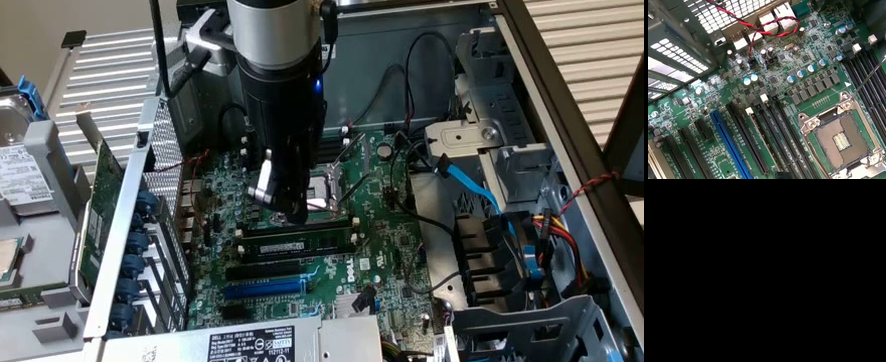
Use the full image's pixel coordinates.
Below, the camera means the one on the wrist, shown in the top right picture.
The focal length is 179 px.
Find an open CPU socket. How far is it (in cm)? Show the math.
Pixel: (843, 141)
Edges: (813, 158), (871, 127)
Apparent span = sqrt((871 - 813)^2 + (158 - 127)^2) = 66 px
True span: about 7.9 cm
Distance from the camera = focal length * true span / apparent span = 179 * 7.9 / 66 = 21.4 cm
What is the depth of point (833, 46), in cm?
21.1
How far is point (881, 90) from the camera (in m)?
0.207
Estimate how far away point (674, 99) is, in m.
0.209
